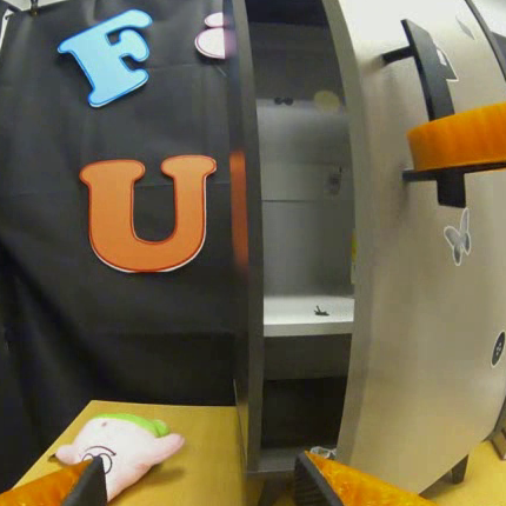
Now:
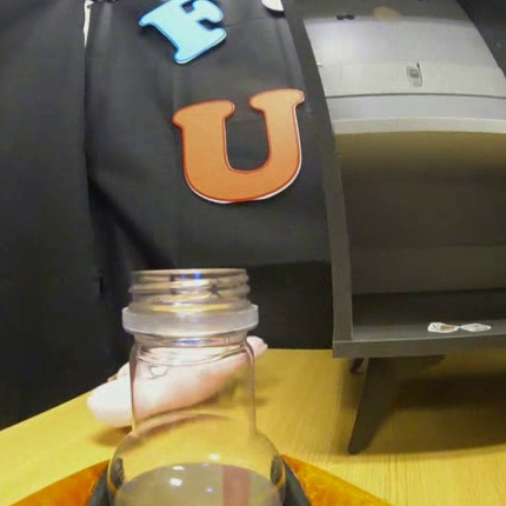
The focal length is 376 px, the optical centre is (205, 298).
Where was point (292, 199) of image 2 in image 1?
[193, 272]
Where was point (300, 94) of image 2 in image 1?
[213, 163]
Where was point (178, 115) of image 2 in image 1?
[86, 171]
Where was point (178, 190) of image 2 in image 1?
[83, 253]
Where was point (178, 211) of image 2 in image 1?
[82, 275]
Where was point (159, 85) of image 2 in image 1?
[68, 130]
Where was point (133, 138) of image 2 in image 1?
[38, 191]
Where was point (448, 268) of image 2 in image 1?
[330, 361]
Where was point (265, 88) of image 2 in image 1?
[178, 152]
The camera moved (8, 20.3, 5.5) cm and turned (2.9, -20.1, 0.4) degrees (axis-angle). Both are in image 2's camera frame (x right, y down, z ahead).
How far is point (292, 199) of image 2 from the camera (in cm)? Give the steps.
Same point in image 1: (193, 272)
Lens distortion: too large to triangulate
Estimated depth ≈ 70.8 cm
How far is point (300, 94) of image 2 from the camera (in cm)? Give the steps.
Same point in image 1: (213, 163)
Lens distortion: too large to triangulate
Estimated depth ≈ 68.0 cm
